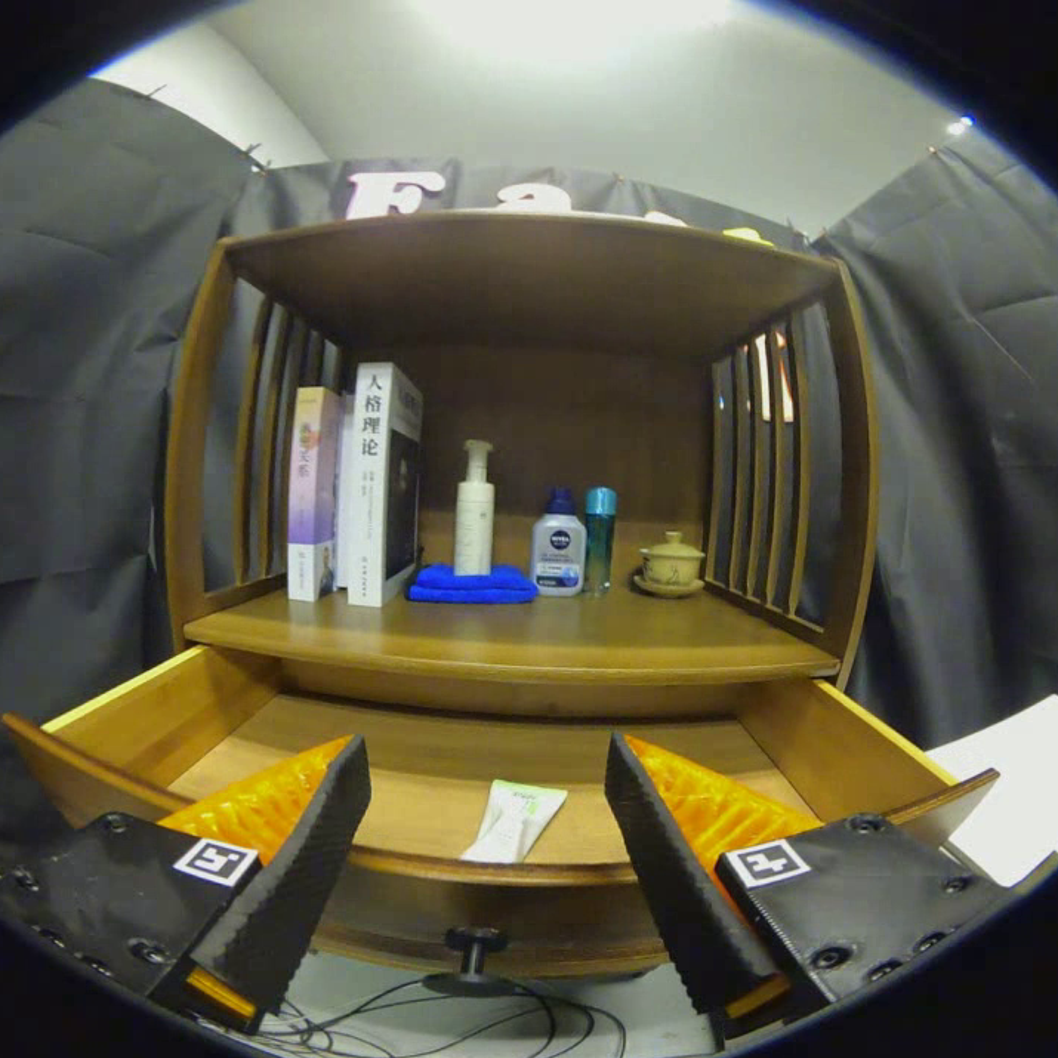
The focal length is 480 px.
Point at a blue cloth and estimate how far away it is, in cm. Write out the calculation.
Location: (505, 586)
Edges: (413, 582), (533, 585)
Span in pixels = sqrt((533 - 413)**2 + (585 - 582)**2) = 120 px
Real span ~ 12.5 cm
Depth = focal length * real span / span in pixels = 480 * 12.5 / 120 = 50.0 cm
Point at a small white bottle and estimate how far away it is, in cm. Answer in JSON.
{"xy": [471, 490], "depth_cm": 55.5}
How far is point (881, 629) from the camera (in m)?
0.850
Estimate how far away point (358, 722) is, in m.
0.399
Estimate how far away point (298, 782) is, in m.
0.110
